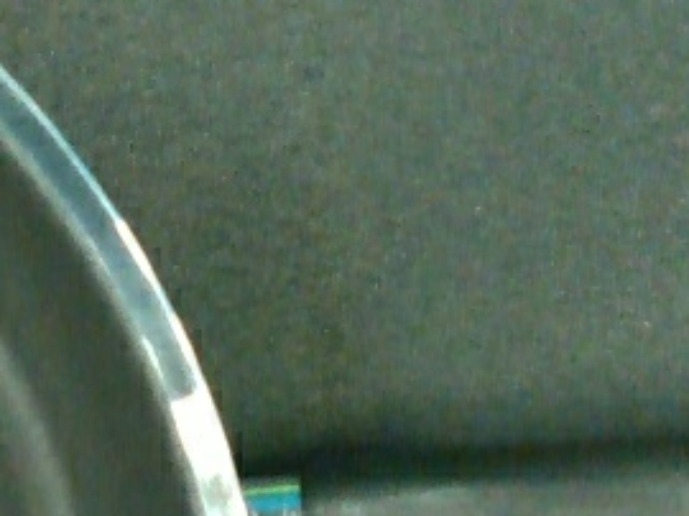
| distance camera to pixel (437, 37) | 9 inches. |
| spatial distance pixel (407, 70) to pixel (455, 486) | 3 inches. |
| camera-to-pixel (75, 300) distance | 8 inches. |
| farther item, pixel (389, 394) vs pixel (42, 228) | Pixel (389, 394). |
| pixel (455, 486) observed depth | 8 inches. |
